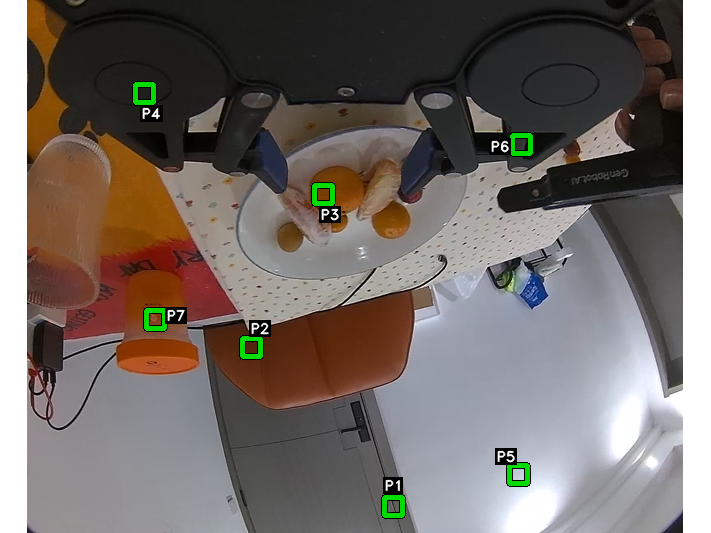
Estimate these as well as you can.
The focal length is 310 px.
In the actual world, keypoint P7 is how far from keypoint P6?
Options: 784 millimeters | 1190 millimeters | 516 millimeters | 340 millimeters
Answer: 340 millimeters
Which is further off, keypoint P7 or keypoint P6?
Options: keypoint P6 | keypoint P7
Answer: keypoint P7
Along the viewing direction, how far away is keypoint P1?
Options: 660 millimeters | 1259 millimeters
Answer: 1259 millimeters
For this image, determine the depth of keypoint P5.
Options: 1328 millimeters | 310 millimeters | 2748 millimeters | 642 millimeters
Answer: 1328 millimeters
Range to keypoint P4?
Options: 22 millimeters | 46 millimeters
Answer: 46 millimeters
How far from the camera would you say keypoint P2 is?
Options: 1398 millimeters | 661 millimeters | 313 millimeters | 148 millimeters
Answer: 661 millimeters
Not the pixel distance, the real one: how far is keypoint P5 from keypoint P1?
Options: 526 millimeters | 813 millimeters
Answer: 813 millimeters
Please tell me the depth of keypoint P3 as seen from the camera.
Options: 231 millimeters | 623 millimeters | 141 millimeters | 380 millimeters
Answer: 231 millimeters
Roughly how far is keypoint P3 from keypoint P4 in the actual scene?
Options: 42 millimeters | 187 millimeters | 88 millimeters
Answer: 187 millimeters
